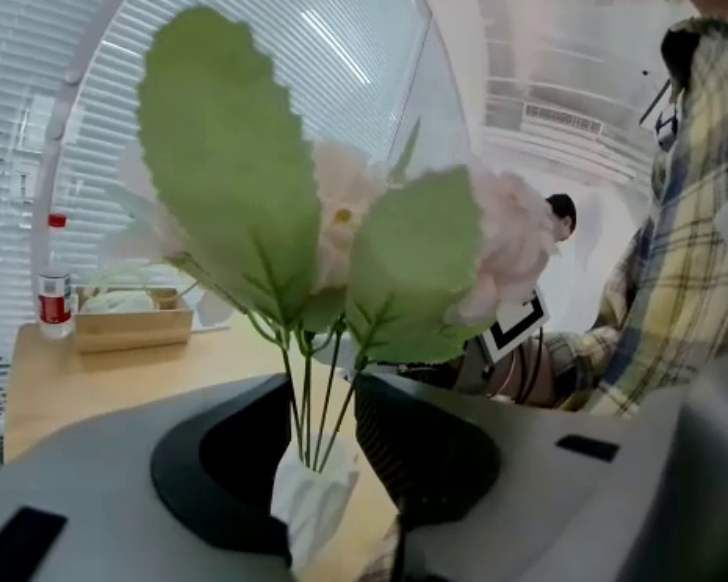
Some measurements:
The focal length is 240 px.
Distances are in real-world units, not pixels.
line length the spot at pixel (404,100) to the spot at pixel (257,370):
1.273 m
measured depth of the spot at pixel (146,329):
0.335 m
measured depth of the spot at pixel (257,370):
0.464 m
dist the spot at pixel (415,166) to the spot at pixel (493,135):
2.133 m
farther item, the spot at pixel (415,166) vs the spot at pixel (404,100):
the spot at pixel (415,166)
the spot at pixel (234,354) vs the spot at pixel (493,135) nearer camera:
the spot at pixel (234,354)
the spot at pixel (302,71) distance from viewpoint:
0.485 m
